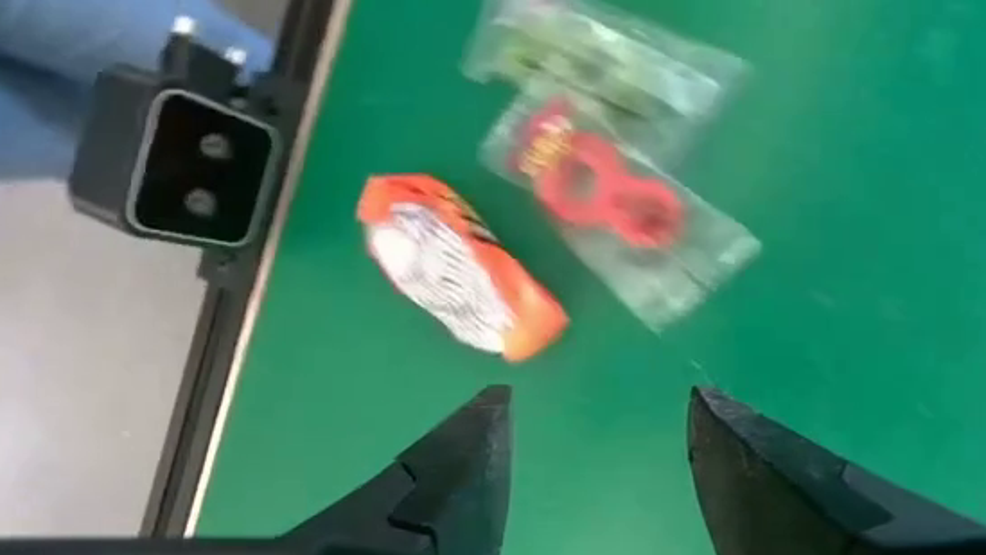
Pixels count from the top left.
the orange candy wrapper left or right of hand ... left
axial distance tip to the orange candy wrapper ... 7.3 centimetres
